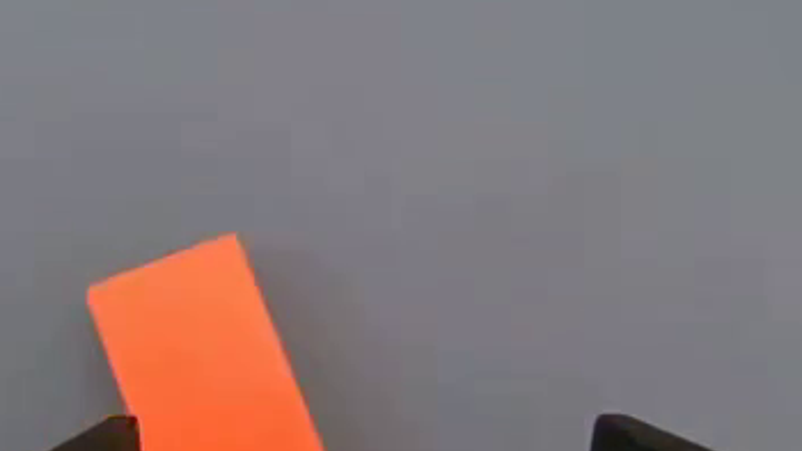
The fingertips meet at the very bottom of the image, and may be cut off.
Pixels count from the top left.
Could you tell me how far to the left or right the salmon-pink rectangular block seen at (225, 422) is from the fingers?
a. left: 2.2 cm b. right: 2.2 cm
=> a
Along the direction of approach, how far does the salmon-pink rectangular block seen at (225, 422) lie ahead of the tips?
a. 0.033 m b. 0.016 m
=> b
